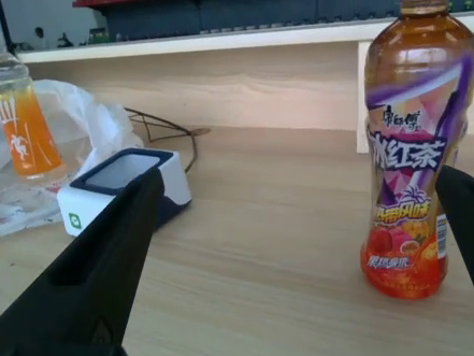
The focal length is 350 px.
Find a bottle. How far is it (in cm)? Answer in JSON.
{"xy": [420, 68], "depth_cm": 18.7}
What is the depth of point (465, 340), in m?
0.22
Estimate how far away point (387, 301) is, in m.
0.26
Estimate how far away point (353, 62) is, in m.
0.51
